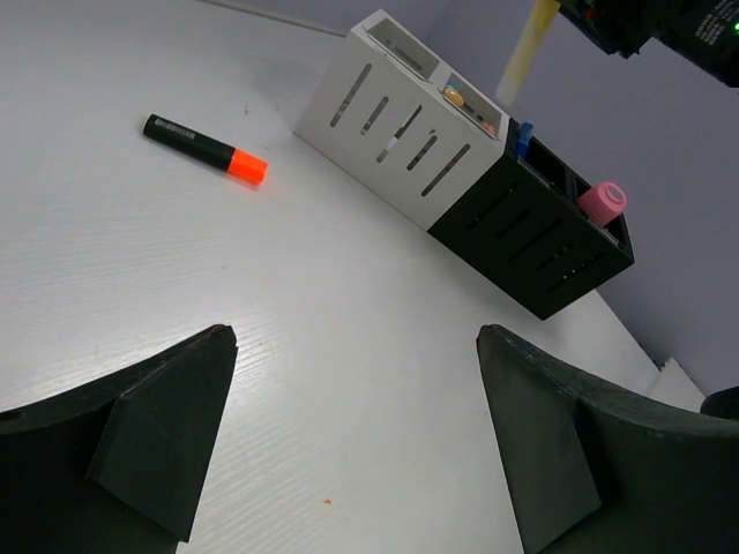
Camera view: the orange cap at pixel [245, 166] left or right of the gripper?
left
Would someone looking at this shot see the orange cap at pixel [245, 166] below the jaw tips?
no
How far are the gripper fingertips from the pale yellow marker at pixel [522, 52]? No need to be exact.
39 cm
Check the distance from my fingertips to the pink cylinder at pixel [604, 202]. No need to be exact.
44 cm
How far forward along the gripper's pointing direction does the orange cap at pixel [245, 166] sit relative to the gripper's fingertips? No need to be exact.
25 cm
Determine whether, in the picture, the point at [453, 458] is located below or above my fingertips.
below
